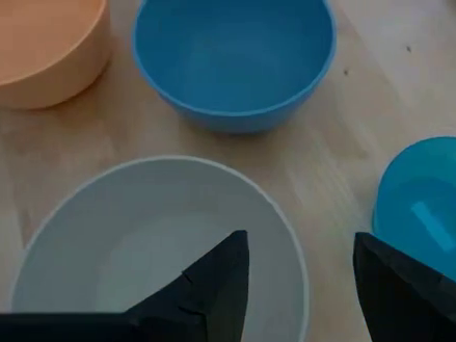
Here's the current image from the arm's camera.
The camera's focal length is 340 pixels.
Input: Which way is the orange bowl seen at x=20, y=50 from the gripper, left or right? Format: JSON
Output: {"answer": "left"}
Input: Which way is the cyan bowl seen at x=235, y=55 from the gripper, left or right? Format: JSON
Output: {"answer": "left"}
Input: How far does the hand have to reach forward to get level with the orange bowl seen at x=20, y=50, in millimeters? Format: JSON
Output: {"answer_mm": 253}
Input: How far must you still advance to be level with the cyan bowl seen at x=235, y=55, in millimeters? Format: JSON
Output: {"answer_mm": 235}
